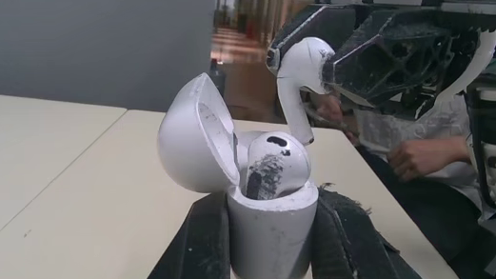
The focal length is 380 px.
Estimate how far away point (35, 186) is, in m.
0.370
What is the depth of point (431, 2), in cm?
14.6
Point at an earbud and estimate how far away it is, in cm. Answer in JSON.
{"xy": [279, 162], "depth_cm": 8.1}
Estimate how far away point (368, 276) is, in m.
0.063
